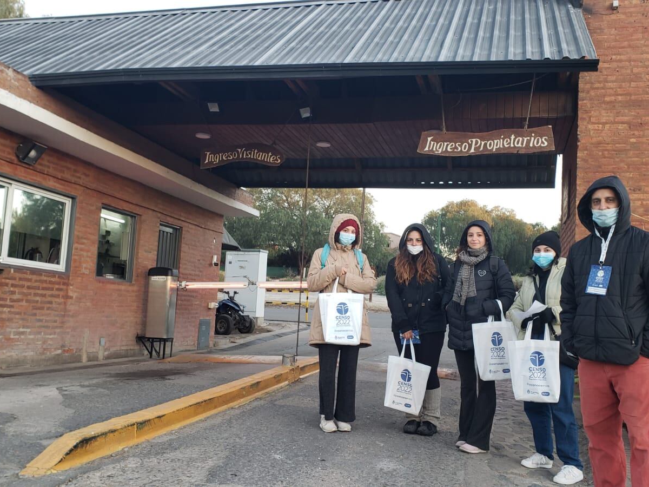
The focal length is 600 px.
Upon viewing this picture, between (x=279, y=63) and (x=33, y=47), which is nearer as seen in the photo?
(x=279, y=63)

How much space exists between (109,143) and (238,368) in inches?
157

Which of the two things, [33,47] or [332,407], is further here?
[33,47]

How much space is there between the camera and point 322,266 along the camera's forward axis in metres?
5.55

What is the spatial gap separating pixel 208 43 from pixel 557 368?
7.19m

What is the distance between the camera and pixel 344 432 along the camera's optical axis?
213 inches

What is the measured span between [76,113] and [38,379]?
380cm

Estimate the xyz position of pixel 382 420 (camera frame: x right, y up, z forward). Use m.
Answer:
(0.59, -1.78, 6.09)

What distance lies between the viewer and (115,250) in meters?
11.2

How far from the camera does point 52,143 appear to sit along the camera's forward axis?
8935 mm

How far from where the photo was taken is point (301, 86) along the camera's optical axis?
8050 mm

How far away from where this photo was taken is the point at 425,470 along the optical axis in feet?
14.2

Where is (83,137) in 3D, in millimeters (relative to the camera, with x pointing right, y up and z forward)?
(-3461, 1524, 8688)

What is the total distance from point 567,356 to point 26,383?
19.0 ft

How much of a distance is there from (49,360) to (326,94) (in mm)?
5797

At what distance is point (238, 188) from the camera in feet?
48.0

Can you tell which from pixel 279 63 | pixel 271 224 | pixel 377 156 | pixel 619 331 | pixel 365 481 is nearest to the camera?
pixel 619 331

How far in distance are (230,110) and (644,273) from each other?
7.15m

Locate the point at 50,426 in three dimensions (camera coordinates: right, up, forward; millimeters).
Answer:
(-2233, -1485, 4935)

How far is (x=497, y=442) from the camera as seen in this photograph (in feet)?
17.6

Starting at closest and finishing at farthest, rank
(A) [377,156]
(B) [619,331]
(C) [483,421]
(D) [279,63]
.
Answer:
(B) [619,331], (C) [483,421], (D) [279,63], (A) [377,156]

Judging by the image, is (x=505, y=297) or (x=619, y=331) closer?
(x=619, y=331)

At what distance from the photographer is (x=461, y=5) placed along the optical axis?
10284mm
